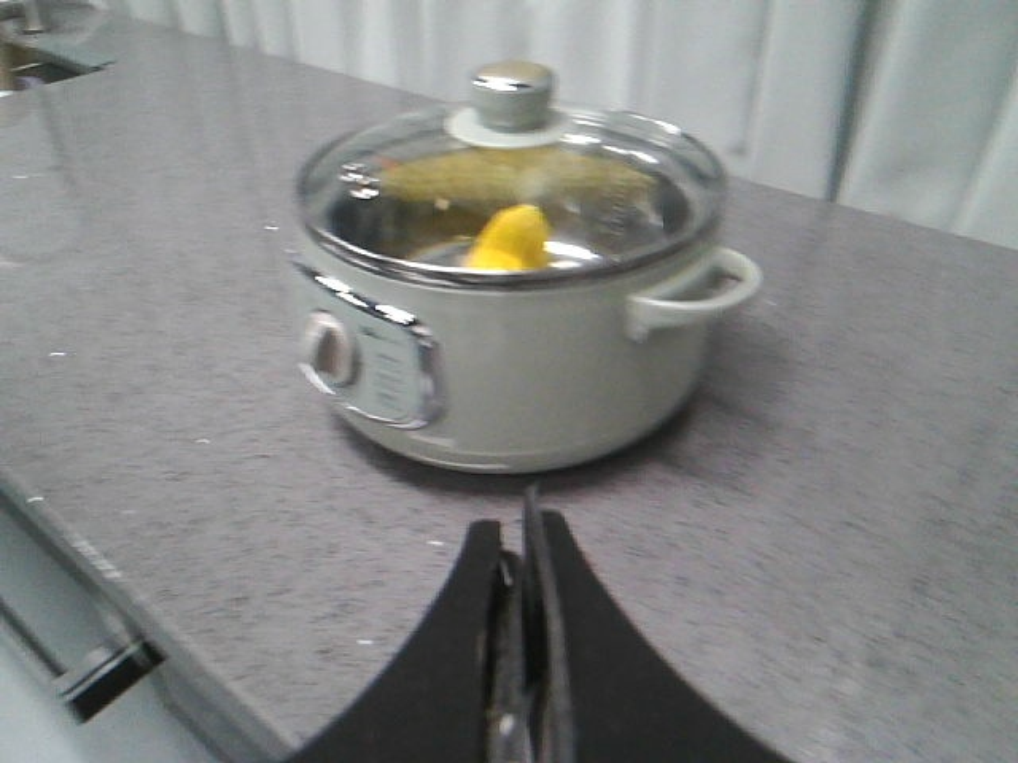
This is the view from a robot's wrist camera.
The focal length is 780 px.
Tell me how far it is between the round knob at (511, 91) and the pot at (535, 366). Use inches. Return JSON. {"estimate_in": 5.7}
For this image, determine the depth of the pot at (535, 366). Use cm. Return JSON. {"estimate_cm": 37.2}
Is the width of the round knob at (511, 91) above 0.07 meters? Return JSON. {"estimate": false}
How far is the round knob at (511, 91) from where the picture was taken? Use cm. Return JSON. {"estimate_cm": 40.4}
